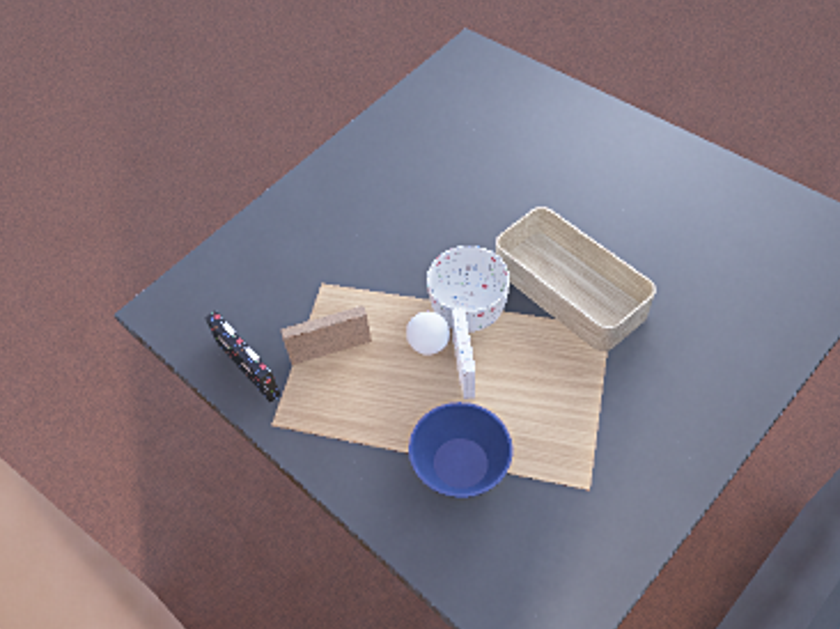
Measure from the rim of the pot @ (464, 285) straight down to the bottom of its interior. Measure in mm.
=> 49
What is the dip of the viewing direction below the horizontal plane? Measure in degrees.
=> 56
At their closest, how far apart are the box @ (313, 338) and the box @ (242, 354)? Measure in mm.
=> 39
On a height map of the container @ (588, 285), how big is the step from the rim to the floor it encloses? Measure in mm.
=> 53
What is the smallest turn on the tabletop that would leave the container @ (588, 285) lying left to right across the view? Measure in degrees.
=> 48
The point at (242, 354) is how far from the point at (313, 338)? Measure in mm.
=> 96
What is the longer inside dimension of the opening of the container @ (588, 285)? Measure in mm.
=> 202
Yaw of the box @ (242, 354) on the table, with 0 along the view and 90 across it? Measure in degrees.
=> 38
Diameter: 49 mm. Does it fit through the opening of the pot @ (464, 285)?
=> Yes.
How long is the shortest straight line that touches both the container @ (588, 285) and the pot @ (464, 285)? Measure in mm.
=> 12
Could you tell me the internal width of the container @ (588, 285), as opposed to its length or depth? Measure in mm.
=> 94
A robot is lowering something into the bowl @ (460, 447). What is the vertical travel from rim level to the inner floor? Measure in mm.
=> 43
